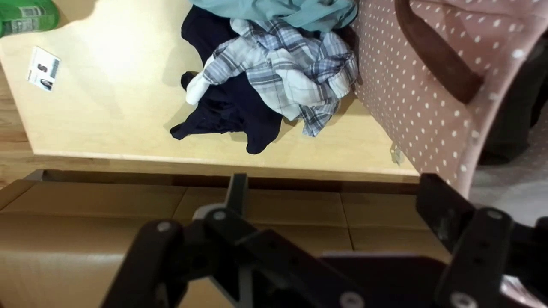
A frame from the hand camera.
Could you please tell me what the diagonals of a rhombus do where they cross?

They bisect each other at right angles.

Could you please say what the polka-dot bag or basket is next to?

It is next to a pile of crumpled clothes or fabric.

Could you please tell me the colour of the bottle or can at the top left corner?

Green

So how far away from us is the spot at (299, 13) in this picture?

429 millimeters

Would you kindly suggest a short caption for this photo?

Gripper above a bundle of crumpled fabric

